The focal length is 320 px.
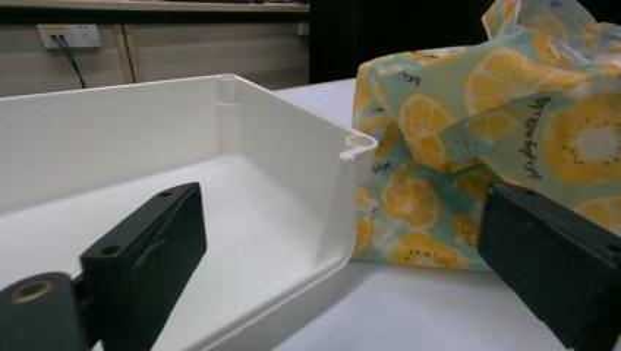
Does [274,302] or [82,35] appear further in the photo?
[82,35]

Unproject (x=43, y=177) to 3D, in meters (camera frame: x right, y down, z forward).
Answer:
(-0.205, 0.001, 0.241)

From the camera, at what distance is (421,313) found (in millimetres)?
177

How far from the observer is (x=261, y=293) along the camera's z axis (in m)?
0.185

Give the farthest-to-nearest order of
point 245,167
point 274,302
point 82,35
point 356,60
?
point 356,60 → point 82,35 → point 245,167 → point 274,302

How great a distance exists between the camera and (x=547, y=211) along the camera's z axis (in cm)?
7.6

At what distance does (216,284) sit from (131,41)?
1.464m

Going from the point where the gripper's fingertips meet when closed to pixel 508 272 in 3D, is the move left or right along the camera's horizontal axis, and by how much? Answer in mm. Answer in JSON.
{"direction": "right", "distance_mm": 44}

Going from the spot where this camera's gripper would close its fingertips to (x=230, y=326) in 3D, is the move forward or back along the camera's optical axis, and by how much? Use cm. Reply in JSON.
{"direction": "forward", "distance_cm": 2.7}

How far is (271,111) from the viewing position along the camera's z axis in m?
0.266

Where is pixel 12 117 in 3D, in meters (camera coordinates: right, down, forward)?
(-0.208, -0.041, 0.220)

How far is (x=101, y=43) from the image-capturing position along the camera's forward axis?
1249 mm

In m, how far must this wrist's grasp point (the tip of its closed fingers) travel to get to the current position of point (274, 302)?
0.071

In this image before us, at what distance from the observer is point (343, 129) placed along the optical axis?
0.674 feet

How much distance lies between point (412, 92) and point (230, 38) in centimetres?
164.7

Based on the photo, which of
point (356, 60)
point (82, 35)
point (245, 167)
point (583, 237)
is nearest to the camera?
point (583, 237)

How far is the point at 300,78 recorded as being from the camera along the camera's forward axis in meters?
2.074

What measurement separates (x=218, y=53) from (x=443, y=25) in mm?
1083

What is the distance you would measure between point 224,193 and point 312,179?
7.8 cm

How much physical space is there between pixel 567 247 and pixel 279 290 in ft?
0.391

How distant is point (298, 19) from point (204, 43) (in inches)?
19.48

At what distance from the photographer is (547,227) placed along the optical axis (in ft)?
0.237

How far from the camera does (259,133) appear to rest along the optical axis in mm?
287

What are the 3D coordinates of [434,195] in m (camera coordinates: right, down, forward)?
(0.089, 0.014, 0.229)

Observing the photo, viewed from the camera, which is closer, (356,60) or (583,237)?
(583,237)

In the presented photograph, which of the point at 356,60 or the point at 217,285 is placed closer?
the point at 217,285

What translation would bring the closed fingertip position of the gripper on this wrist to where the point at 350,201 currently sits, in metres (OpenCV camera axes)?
(0.013, 0.007, 0.065)
